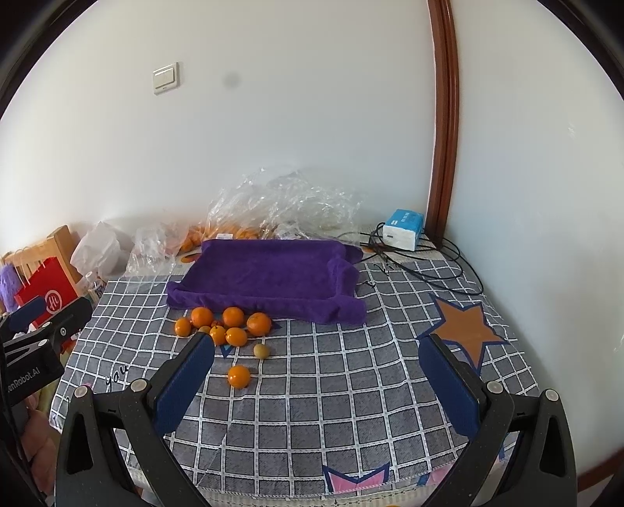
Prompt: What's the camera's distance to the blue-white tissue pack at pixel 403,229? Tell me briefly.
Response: The estimated depth of the blue-white tissue pack at pixel 403,229 from the camera is 57.2cm.

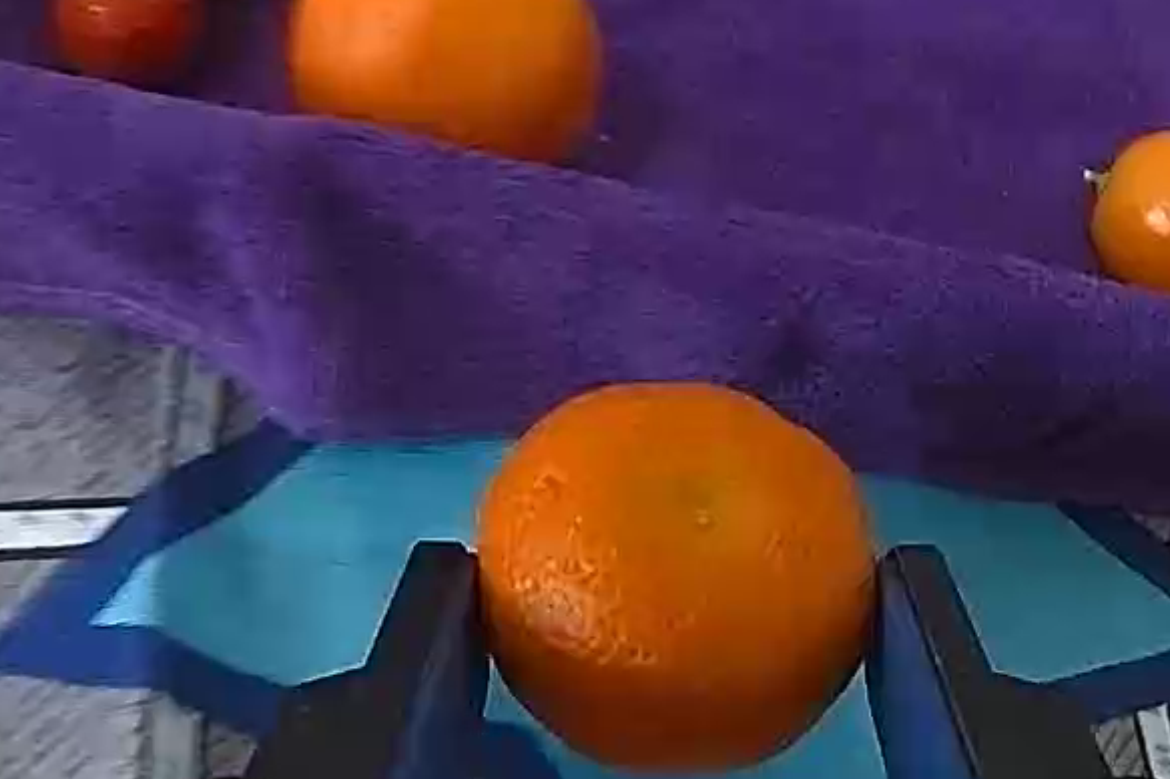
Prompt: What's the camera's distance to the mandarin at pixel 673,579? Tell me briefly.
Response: The estimated depth of the mandarin at pixel 673,579 from the camera is 10.6cm.

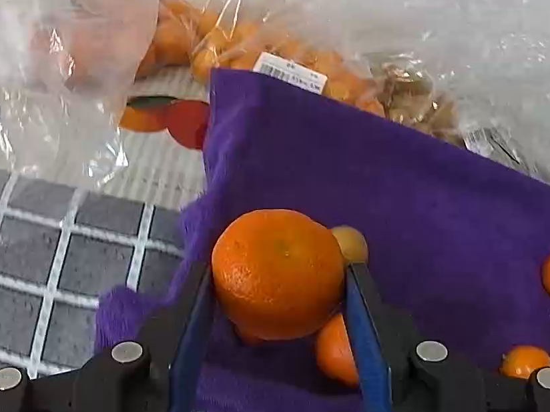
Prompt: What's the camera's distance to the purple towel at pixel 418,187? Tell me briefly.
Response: The estimated depth of the purple towel at pixel 418,187 from the camera is 30.2cm.

